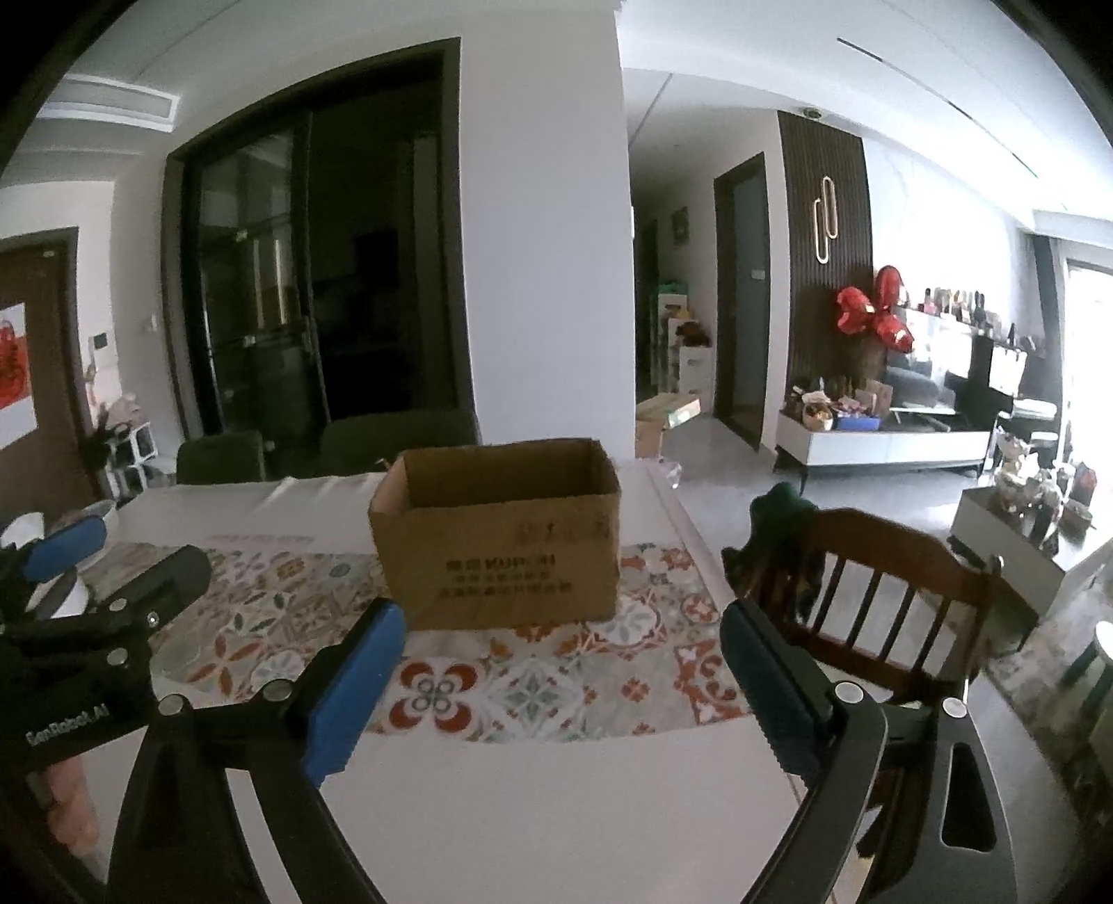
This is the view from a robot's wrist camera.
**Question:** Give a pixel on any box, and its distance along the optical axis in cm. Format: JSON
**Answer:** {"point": [498, 533], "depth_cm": 37.6}

